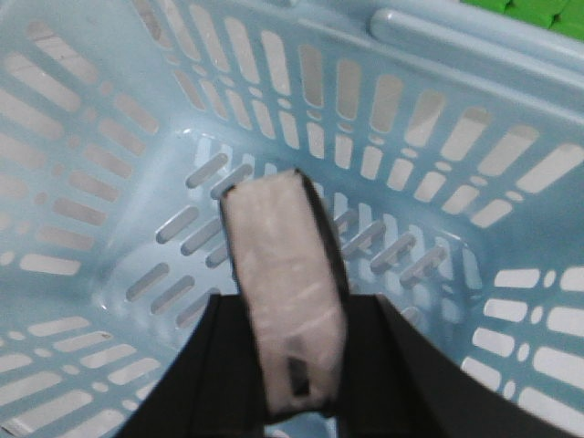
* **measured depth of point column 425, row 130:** 0.214 m
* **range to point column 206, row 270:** 0.327 m
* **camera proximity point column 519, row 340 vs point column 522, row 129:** point column 522, row 129
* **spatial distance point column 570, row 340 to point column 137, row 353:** 0.246 m
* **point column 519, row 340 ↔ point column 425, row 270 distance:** 0.092 m
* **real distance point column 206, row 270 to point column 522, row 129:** 0.226 m
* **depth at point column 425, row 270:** 0.313 m
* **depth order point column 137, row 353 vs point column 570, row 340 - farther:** point column 137, row 353
